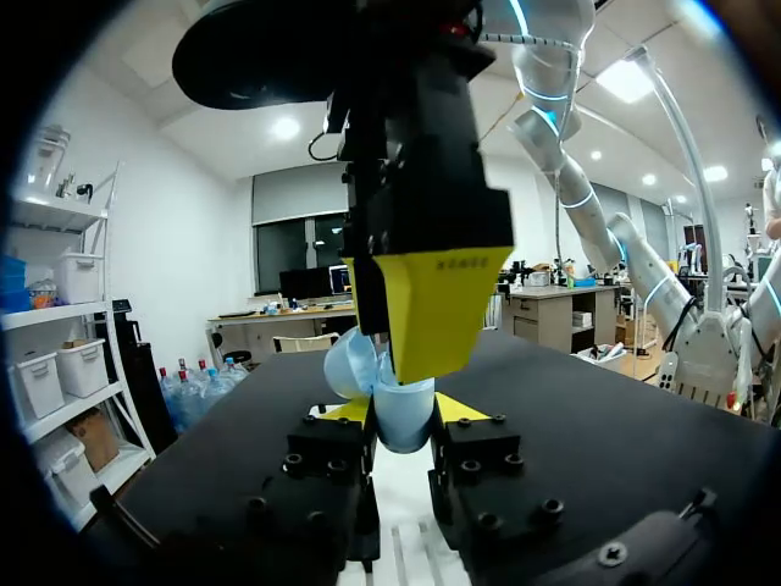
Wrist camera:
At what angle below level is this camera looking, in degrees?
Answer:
~4°
